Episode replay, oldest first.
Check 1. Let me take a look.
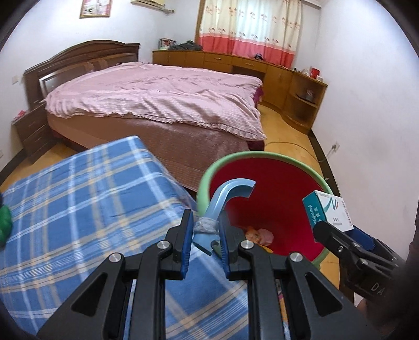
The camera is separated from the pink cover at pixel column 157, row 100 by 0.714 m.
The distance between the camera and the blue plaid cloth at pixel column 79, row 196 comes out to 0.210 m.
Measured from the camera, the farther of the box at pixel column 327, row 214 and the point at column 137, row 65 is the point at column 137, row 65.
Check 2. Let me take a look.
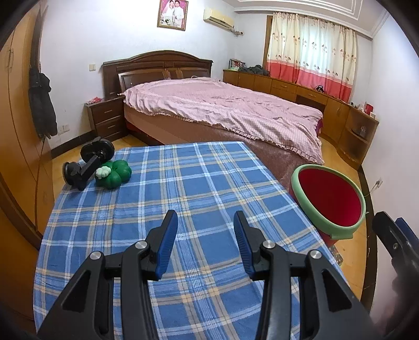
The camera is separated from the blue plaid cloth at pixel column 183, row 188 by 0.344 m.
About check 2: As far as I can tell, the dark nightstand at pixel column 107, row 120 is 1.508 m from the camera.
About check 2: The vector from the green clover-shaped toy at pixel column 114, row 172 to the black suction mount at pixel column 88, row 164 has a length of 0.086 m.
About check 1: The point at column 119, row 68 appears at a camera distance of 1.618 m.
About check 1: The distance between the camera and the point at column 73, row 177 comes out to 0.236 m.
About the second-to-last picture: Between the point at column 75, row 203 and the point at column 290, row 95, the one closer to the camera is the point at column 75, row 203.
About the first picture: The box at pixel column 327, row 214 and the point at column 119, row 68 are 2.493 m apart.
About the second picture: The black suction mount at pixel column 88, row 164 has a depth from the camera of 0.320 m.
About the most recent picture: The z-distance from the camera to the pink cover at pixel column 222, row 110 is 1.032 m.
